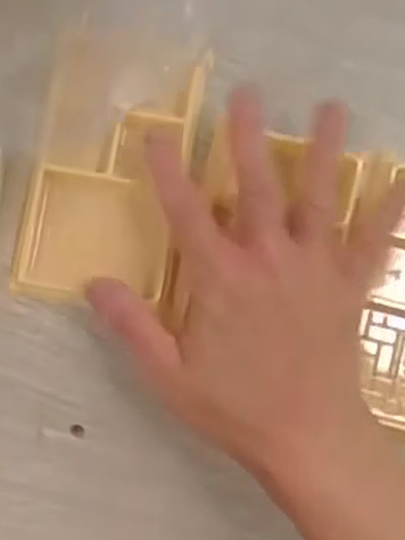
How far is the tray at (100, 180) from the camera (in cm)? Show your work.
Endpoints: (88, 29), (32, 295)
Real size ≈ 13.3 cm
Apparent size = √((88 − 32)² + (295 − 29)²) = 272 px
Focal length ≈ 820 px
Distance from the camera = focal length × real size / apparent size = 820 × 13.3 / 272 = 40.1 cm
